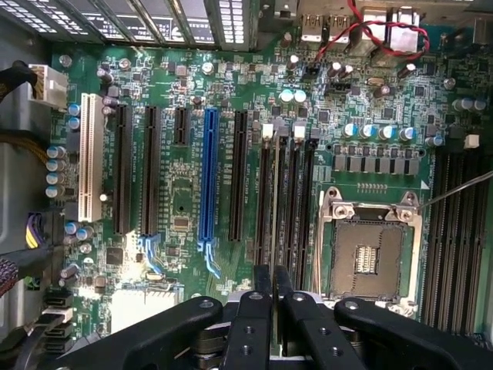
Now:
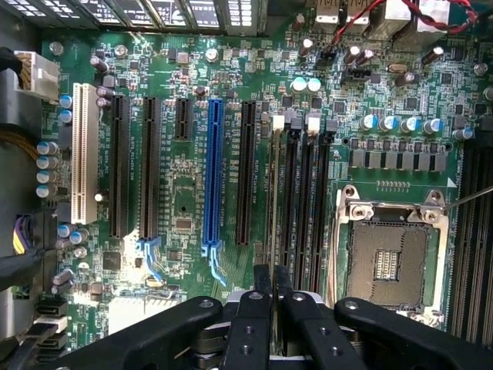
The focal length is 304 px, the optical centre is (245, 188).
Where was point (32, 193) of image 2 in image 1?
[42, 193]
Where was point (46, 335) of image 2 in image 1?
[54, 324]
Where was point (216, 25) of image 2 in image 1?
[212, 41]
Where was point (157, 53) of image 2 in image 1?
[158, 66]
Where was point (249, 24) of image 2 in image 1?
[242, 41]
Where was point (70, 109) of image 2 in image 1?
[78, 117]
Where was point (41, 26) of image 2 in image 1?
[51, 40]
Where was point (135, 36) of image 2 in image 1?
[137, 50]
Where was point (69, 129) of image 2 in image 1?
[77, 135]
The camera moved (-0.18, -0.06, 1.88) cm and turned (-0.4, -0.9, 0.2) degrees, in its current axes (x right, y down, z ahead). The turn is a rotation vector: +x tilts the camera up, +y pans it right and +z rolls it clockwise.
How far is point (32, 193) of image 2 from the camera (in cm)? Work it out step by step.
Match in image 1: (42, 193)
Lens distortion: small
With the camera's turn undone = (42, 193) rotated by (0.4, 0.9, -0.2) degrees = (49, 192)
Shift in x = 49 − 32 = 17 px
Pixels from centre = 49 − 245 = -196 px
Depth = (focal length × move right − pixels from centre × move ahead) / shift = (304 × (-0.18) − (-196) × 1.88) / 17 = (-54.72 − (-368.48)) / 17 = 313.76 / 17 = 18.5 cm
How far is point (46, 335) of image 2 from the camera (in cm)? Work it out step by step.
Match in image 1: (54, 324)
Lens distortion: small
With the camera's turn undone = (54, 324) rotated by (0.4, 0.9, -0.2) degrees = (62, 321)
Shift in x = 62 − 46 = 16 px
Pixels from centre = 62 − 245 = -183 px
Depth = (focal length × move right − pixels from centre × move ahead) / shift = (304 × (-0.18) − (-183) × 1.88) / 16 = (-54.72 − (-344.04)) / 16 = 289.32 / 16 = 18.1 cm
